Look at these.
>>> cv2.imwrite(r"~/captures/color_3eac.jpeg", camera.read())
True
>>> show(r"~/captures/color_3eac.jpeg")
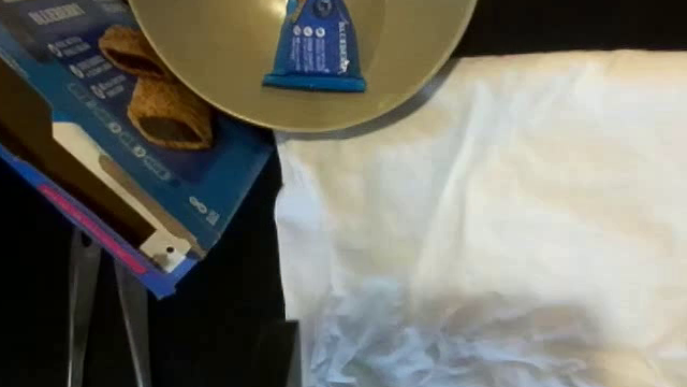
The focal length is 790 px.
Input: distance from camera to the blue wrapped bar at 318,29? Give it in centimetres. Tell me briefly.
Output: 38.4 centimetres from the camera.
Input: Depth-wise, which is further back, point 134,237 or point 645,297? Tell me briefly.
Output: Point 645,297.
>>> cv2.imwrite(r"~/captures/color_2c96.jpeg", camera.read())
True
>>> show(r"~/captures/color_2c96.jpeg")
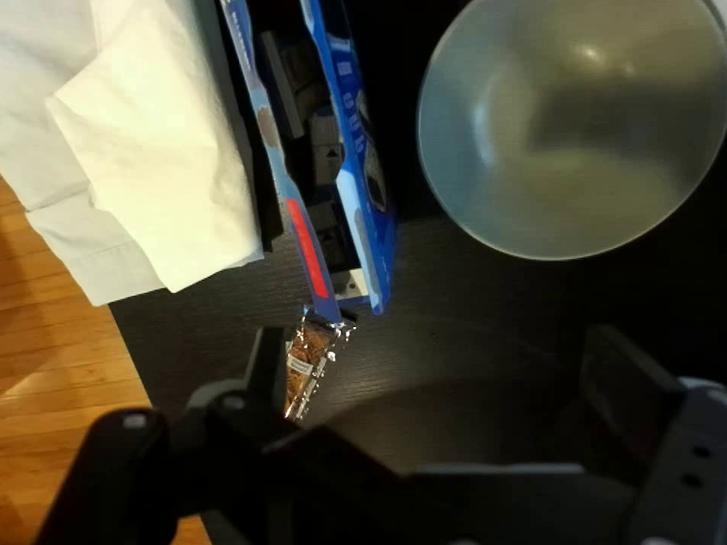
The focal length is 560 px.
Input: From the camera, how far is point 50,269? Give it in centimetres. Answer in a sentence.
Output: Point 50,269 sits about 122.3 centimetres away.
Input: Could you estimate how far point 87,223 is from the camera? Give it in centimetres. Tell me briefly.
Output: Depth: 40.8 centimetres.
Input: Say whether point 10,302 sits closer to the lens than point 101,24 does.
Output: nope
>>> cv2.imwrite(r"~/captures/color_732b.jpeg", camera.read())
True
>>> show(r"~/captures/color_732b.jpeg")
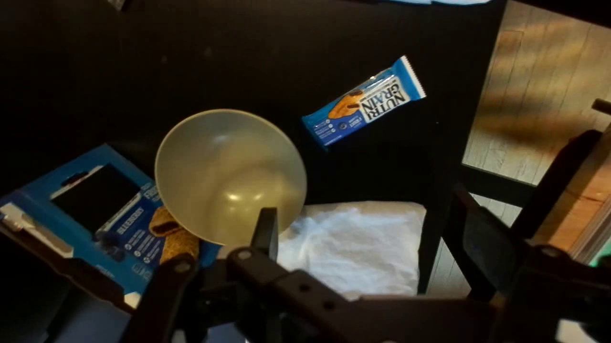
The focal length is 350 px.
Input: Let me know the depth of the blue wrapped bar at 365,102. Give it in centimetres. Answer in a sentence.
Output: It's about 39.1 centimetres away.
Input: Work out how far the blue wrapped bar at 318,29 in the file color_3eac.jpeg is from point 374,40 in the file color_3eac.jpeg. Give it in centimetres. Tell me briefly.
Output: roughly 3.4 centimetres
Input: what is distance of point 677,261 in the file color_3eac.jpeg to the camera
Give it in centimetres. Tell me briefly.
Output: Close to 42.6 centimetres.
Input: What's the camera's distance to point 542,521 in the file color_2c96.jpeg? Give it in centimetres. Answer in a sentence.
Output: It's about 8.1 centimetres away.
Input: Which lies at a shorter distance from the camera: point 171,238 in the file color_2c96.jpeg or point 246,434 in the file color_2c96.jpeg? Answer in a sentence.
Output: It's point 246,434 in the file color_2c96.jpeg.
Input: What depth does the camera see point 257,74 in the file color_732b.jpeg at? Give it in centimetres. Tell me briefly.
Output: Depth: 39.0 centimetres.
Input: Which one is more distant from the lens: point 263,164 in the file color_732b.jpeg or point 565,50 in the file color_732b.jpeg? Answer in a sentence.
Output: I'd go with point 565,50 in the file color_732b.jpeg.
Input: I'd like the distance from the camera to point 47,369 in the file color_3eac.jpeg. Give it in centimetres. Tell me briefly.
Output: Around 50.3 centimetres.
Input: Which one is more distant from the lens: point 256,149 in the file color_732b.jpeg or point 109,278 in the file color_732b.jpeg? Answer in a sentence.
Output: Point 256,149 in the file color_732b.jpeg is farther.
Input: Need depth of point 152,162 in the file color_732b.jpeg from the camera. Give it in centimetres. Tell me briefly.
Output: Roughly 43.5 centimetres from the viewpoint.
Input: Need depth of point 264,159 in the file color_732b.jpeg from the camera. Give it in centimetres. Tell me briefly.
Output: 40.9 centimetres or so.
